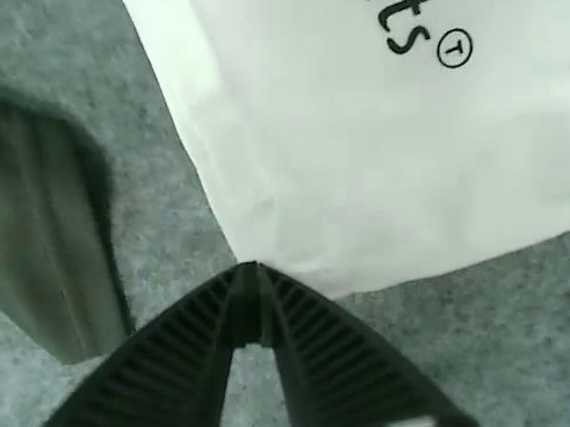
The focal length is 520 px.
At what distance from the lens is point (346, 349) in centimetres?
10.2

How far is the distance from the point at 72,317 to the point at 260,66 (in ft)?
0.39

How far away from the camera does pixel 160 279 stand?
20.8 cm

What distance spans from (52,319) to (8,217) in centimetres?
4.6

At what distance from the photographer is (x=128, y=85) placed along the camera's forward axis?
7.32 inches

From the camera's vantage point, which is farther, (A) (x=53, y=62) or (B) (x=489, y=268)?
(B) (x=489, y=268)

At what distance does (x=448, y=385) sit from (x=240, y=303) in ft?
0.46

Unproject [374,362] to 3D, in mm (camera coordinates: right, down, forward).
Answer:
(16, 27, 97)

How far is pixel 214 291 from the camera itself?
12.1cm

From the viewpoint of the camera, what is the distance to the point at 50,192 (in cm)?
17.7

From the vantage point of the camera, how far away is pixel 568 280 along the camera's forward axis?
0.691 ft

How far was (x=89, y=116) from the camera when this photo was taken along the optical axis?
189mm

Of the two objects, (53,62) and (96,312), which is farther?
(96,312)

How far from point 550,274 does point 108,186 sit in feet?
0.58

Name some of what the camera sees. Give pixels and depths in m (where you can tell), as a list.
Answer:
- dark green crumpled cloth shirt (23, 222): 0.178 m
- white shirt (405, 142)

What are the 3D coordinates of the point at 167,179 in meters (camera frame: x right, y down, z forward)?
(-0.044, -0.013, 0.196)

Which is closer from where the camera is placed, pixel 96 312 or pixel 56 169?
pixel 56 169

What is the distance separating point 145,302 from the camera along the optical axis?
0.693ft
